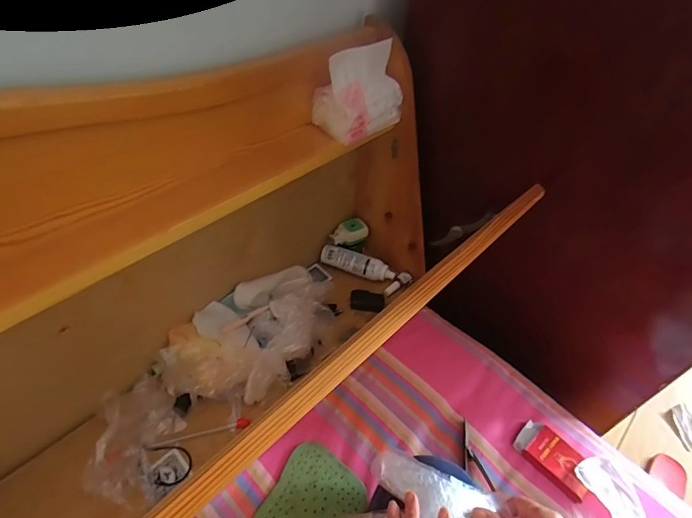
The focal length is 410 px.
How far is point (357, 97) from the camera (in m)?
0.57
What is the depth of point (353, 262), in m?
0.83
